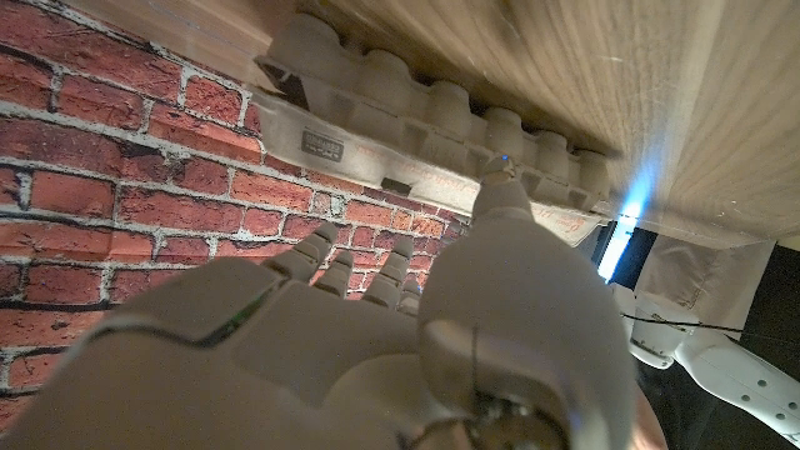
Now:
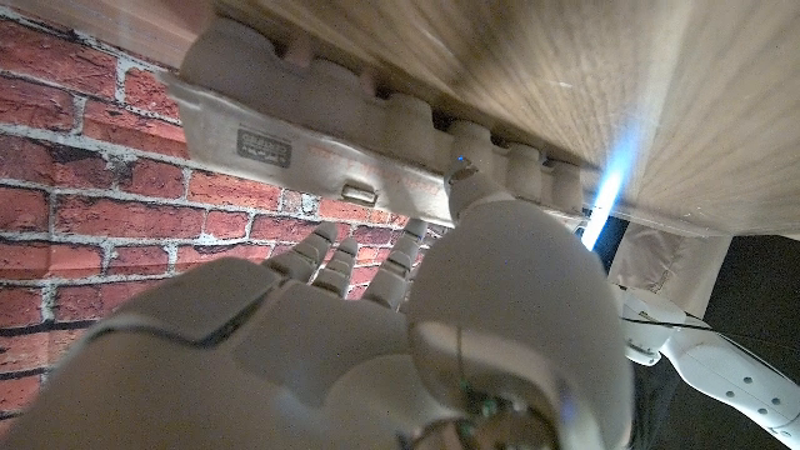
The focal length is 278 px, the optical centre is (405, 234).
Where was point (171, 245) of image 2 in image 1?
[213, 238]
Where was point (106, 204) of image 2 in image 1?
[161, 196]
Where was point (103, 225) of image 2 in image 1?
[156, 216]
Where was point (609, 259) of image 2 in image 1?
[634, 275]
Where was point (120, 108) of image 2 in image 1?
[180, 110]
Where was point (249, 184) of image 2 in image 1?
[285, 185]
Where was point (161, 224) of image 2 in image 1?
[206, 218]
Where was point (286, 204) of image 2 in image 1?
[317, 205]
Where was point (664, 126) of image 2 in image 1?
[704, 97]
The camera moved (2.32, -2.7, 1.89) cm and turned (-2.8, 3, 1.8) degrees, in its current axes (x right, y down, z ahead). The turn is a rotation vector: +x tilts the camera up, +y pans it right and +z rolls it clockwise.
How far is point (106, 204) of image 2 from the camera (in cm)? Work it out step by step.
Match in image 1: (161, 196)
Lens distortion: small
Corrected for the turn = (161, 196) rotated by (2.8, -3, -1.8) degrees = (131, 188)
Shift in x = 131 - 106 = 25 px
Pixels from centre = 131 - 405 = -274 px
Depth = (focal length * move right - pixels from centre * move ahead) / shift = (278 * 2.32 - (-274) * 1.89) / 25 = (644.96 - (-517.86)) / 25 = 1162.82 / 25 = 46.5 cm
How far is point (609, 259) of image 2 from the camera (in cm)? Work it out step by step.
Match in image 1: (634, 275)
Lens distortion: small
Corrected for the turn = (634, 275) rotated by (2.8, -3, -1.8) degrees = (610, 253)
Shift in y = 253 - 259 = -6 px, too small to triangulate
Depth by eye: about 121.0 cm
